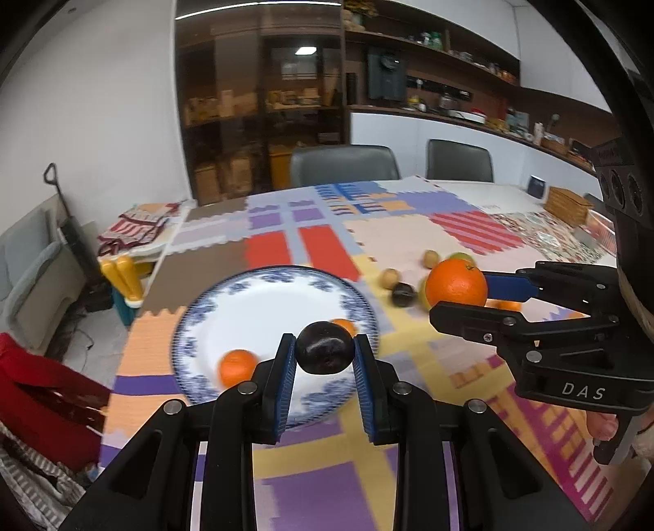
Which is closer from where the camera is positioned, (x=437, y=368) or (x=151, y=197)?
(x=437, y=368)

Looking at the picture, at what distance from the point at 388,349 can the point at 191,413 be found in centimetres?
20.8

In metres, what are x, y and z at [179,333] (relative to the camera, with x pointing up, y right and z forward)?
(-0.061, -0.160, 0.241)

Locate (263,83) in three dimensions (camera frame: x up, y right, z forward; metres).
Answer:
(0.933, -0.293, 0.911)

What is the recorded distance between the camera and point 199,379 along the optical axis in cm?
20.1

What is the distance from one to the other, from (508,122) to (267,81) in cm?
208.3

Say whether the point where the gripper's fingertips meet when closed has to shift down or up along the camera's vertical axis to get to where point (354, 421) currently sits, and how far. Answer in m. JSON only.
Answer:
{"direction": "down", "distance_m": 0.084}

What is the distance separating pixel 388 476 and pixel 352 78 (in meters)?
1.606

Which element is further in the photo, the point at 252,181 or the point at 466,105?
the point at 466,105

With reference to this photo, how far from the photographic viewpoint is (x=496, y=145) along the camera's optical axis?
4.133 feet

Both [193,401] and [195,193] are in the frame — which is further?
[195,193]

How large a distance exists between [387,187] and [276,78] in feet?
3.272

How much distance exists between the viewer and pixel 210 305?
28.2 centimetres

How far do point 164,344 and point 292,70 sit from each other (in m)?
1.417

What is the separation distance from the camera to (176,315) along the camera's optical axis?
28.1 cm

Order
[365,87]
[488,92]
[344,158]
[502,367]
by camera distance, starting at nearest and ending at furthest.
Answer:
[502,367], [344,158], [365,87], [488,92]

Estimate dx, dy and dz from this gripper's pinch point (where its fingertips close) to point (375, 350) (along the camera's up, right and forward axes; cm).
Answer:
(-3.3, 4.9, 9.5)

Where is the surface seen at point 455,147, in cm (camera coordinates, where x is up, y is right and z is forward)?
(57.2, 57.5, 88.2)

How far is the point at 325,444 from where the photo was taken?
16.7cm

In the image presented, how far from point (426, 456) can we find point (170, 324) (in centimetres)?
30.7

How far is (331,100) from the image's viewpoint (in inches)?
41.29

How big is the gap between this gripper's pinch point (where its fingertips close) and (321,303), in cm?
15.9

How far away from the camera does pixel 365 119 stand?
1038 mm

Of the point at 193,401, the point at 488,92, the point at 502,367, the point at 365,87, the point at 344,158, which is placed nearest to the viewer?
the point at 193,401

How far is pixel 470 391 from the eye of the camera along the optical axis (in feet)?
0.627

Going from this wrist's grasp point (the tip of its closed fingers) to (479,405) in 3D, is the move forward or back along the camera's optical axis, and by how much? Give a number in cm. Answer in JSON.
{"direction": "back", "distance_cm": 6.8}

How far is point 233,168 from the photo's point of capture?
120.9 cm
